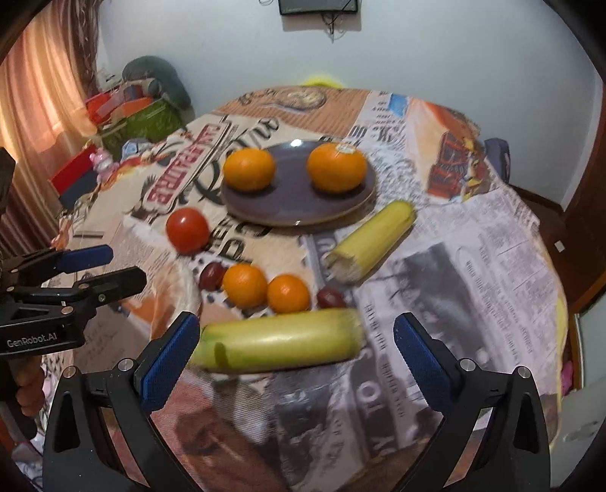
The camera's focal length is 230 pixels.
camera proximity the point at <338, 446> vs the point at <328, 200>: the point at <338, 446>
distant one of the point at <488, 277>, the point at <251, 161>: the point at <251, 161>
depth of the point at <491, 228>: 211 mm
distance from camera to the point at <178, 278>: 184 mm
